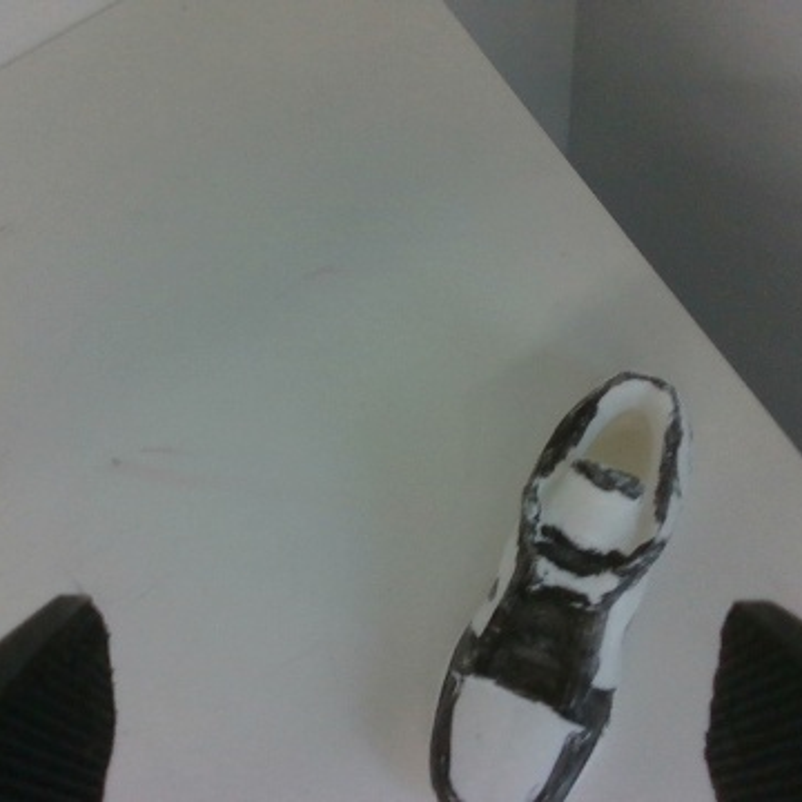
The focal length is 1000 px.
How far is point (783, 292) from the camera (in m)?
0.633
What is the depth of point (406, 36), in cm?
49.2
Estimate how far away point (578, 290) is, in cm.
42.4
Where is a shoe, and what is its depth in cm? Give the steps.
Location: (573, 584)
Endpoints: (498, 573), (631, 617)
Apparent size = √((631 − 498)² + (617 − 573)²) = 140 px
True size ≈ 4.4 cm
Depth = focal length × true size / apparent size = 1000 × 4.4 / 140 = 31.4 cm
